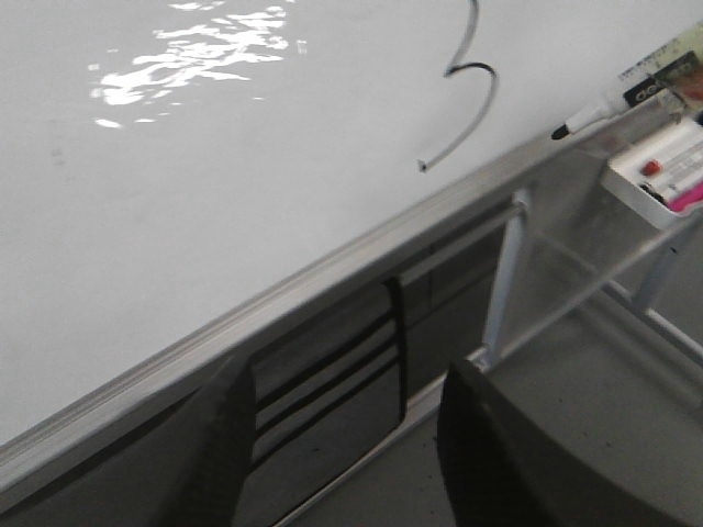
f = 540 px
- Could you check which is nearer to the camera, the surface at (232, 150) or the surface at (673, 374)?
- The surface at (232, 150)
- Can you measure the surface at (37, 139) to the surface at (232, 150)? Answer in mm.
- 84 millimeters
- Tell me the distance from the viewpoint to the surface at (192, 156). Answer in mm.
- 267 millimeters
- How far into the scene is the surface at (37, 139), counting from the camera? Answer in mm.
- 237 millimeters
